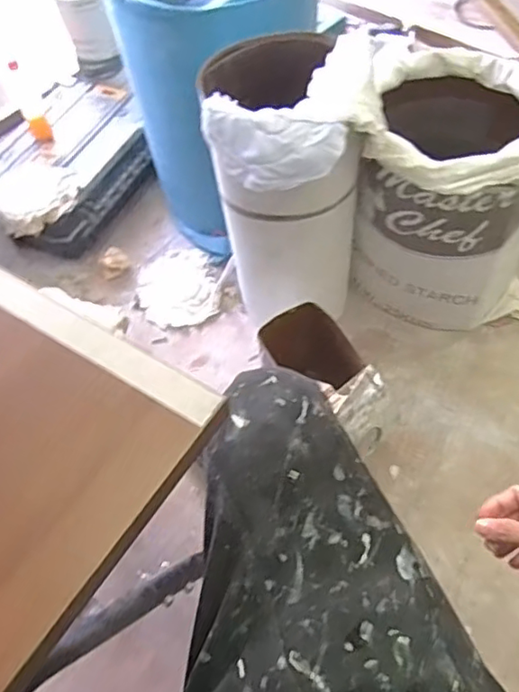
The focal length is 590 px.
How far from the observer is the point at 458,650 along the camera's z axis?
0.461m

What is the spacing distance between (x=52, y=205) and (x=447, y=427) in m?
0.846

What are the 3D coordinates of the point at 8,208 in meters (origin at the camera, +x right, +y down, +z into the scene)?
(-0.503, -0.277, 1.191)

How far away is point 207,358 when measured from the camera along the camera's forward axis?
1.095 meters

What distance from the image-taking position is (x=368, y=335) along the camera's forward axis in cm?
108.6

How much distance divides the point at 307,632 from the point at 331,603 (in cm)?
2.7

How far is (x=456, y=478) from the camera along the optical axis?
955 mm

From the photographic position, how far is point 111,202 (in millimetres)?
1233

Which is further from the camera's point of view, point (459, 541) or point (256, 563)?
point (459, 541)

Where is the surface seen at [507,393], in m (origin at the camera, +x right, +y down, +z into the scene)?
(0.438, 0.083, 1.020)

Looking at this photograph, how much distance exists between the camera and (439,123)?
3.810 ft

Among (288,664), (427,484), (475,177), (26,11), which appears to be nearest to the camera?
(288,664)

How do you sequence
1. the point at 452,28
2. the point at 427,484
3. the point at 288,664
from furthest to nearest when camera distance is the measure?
the point at 452,28 > the point at 427,484 > the point at 288,664

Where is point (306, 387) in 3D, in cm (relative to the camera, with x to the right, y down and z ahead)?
(4.1, 3.6, 50.5)

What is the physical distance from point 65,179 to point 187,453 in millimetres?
948

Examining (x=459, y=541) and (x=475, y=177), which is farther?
(x=459, y=541)

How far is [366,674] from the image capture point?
42.9 cm

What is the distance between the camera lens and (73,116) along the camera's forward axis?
129.1cm

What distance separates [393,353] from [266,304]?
251 millimetres

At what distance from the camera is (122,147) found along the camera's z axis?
1.234 m

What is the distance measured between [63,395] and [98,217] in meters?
0.875

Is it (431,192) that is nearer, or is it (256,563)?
(256,563)

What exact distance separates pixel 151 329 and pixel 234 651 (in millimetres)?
748
